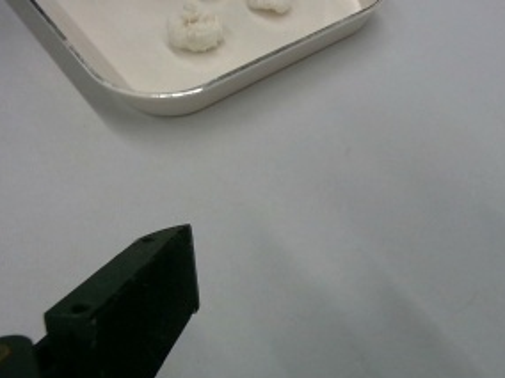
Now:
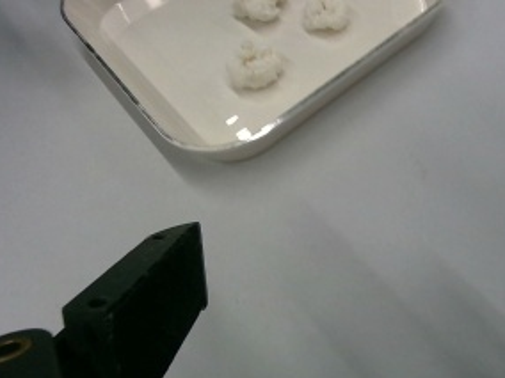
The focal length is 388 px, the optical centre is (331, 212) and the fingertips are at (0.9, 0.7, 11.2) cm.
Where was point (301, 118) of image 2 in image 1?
[237, 85]
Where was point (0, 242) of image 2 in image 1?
out of view
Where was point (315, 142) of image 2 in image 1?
[249, 110]
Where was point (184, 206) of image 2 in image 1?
[108, 153]
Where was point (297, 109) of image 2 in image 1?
[236, 73]
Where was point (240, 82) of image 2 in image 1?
[179, 42]
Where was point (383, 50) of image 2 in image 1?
[322, 35]
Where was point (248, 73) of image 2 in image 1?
[188, 34]
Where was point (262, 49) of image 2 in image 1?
[205, 14]
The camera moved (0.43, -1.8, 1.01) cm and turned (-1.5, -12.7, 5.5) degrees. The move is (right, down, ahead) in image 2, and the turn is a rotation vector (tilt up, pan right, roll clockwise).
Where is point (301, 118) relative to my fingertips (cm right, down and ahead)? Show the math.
Match in image 1: (237, 85)
Lens distortion: small
With the camera's turn undone = (237, 85) rotated by (1.5, 12.7, -5.5) degrees = (312, 83)
Shift in y = 83 - 118 = -35 px
Pixels from centre = 83 - 212 = -129 px
Depth = (focal length * move down - pixels from centre * move ahead) / shift = (388 * (-1.8) - (-129) * 1.01) / (-35) = (-698.4 - (-130.29)) / (-35) = -568.11 / (-35) = 16.2 cm
Right of the camera = (x - centre x) * depth / focal length = (301 - 331) * 16.2 / 388 = -1.3 cm
Down from the camera = (y - centre y) * depth / focal length = (118 - 212) * 16.2 / 388 = -3.9 cm
From the fingertips = (right, down, depth) - fingertips = (-1.3, -3.9, 16.2) - (0.9, 0.7, 11.2) = (-2.2, -4.6, 5.0) cm
Is that point where the fingertips would close? no
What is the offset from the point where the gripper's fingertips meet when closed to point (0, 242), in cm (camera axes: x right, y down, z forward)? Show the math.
Match in image 1: out of view, so can't triangulate
Depth by eye ≈ 15.2 cm
Right of the camera = (x - centre x) * depth / focal length = (0 - 331) * 15.2 / 388 = -13.0 cm
Down from the camera = (y - centre y) * depth / focal length = (242 - 212) * 15.2 / 388 = 1.2 cm
From the fingertips = (right, down, depth) - fingertips = (-13.0, 1.2, 15.2) - (0.9, 0.7, 11.2) = (-13.9, 0.5, 4.0) cm
Is that point where the fingertips would close? no
